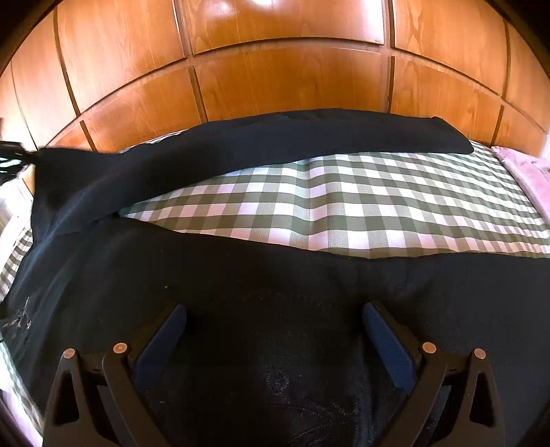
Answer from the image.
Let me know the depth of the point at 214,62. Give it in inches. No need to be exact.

Roughly 11 in from the viewpoint.

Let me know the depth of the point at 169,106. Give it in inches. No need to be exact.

Roughly 14 in from the viewpoint.

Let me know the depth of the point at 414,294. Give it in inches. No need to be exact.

Roughly 4 in from the viewpoint.

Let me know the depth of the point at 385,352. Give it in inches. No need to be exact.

Roughly 3 in from the viewpoint.

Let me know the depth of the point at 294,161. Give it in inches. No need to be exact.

Roughly 9 in from the viewpoint.

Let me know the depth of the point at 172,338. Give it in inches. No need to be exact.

Roughly 3 in from the viewpoint.

